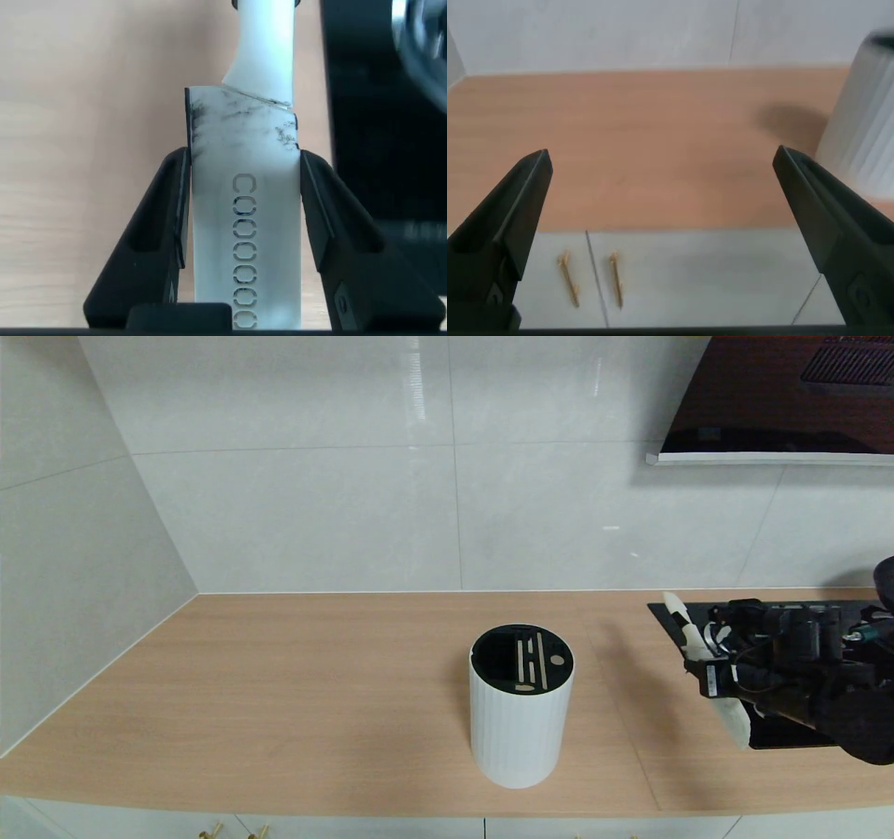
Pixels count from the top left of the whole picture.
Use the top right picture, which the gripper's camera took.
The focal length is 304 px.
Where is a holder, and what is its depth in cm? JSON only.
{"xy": [890, 118], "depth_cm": 37.7}
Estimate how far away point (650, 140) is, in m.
0.57
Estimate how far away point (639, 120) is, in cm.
63.7
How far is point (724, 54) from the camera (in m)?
0.86
